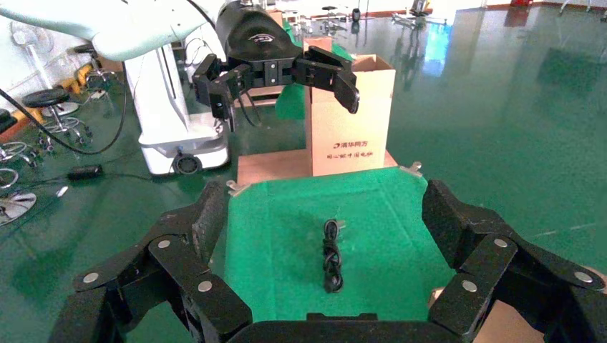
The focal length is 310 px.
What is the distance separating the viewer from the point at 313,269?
2.230 ft

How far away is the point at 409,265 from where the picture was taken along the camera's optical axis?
674 mm

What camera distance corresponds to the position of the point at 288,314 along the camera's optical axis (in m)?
0.59

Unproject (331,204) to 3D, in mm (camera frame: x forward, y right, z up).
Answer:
(853, 69, -79)

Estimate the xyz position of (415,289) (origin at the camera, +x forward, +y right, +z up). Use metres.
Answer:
(0.626, 0.221, -0.230)

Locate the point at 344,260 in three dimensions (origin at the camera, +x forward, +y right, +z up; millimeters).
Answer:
(695, 87, -191)

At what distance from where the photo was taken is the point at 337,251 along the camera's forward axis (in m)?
0.70

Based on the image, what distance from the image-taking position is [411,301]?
60.3 centimetres

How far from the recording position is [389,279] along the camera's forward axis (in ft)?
2.12

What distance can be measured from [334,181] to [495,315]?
512 mm

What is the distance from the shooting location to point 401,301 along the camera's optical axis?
0.60 m

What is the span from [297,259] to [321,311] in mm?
135

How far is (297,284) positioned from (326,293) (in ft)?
0.21

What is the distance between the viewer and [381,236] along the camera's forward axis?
2.456ft

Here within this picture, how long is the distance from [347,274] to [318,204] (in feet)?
0.78

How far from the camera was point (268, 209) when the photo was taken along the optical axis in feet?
2.78

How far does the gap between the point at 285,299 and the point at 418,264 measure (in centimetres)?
29.3

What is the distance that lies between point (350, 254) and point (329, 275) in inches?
3.10
